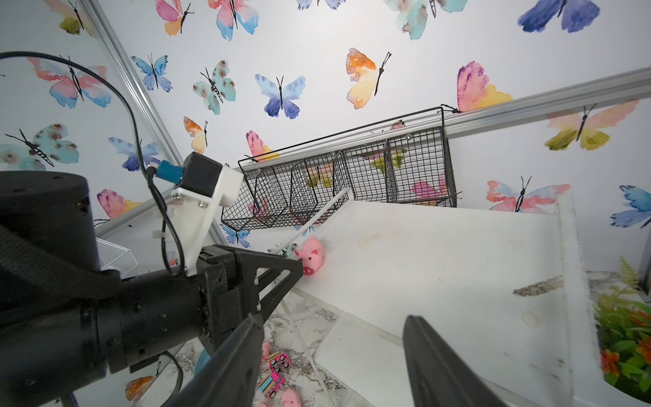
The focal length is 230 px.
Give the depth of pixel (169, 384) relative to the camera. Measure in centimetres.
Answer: 60.6
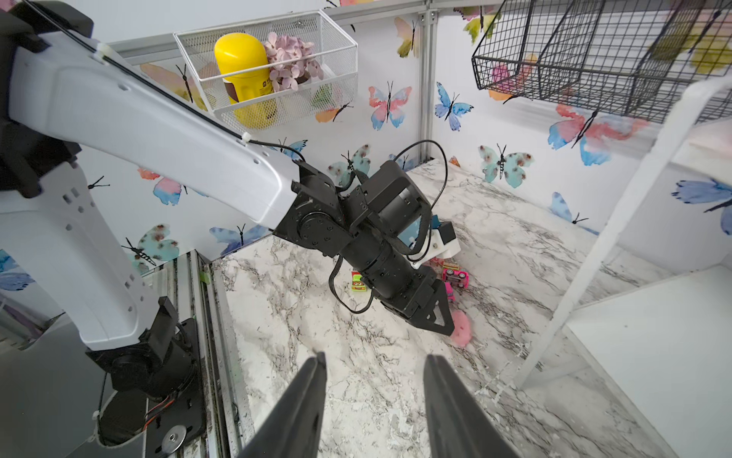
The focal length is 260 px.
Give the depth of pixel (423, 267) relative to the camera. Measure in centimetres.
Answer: 33.6
